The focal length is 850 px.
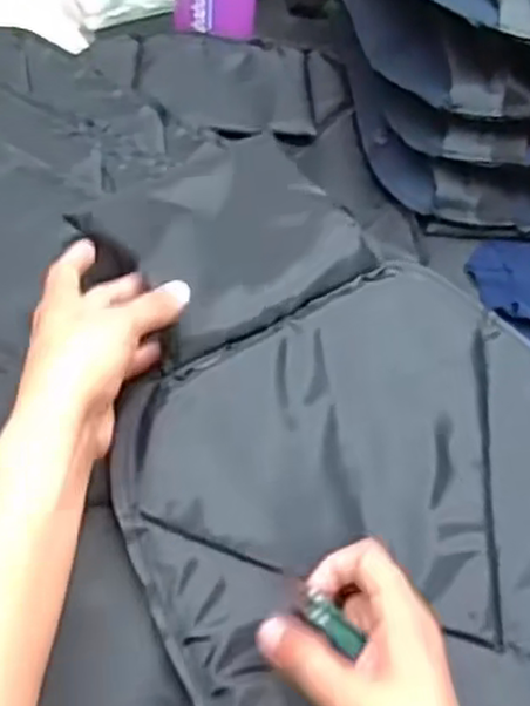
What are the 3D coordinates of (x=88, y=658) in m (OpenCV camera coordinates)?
(-0.088, 0.153, 0.447)

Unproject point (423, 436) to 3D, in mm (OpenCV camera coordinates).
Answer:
(95, 50, 507)

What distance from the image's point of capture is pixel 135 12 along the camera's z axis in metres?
0.868

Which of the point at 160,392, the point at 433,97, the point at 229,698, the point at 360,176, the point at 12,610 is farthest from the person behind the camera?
the point at 360,176

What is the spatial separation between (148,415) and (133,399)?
1.3 centimetres

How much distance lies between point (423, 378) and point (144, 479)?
0.593 feet

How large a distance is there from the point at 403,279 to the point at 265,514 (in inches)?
7.19

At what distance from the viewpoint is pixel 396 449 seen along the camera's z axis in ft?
1.637

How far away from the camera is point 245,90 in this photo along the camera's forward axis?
712mm

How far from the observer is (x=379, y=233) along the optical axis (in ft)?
2.124

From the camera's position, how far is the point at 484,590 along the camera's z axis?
0.476 meters

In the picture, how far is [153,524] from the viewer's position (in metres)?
0.459

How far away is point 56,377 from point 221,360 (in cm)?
12.3

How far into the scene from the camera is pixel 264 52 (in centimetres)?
73.6

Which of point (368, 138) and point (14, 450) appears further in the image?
point (368, 138)

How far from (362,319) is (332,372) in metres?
0.047

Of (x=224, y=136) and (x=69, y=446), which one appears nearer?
(x=69, y=446)

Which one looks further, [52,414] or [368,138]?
[368,138]

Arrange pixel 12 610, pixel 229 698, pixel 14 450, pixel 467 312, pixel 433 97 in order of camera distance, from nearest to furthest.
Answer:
pixel 12 610 < pixel 14 450 < pixel 229 698 < pixel 467 312 < pixel 433 97

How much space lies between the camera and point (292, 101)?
28.16 inches

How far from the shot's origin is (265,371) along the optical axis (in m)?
0.495

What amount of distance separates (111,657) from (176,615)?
0.128 ft

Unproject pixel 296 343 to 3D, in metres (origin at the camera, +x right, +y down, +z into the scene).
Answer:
(0.019, -0.006, 0.504)
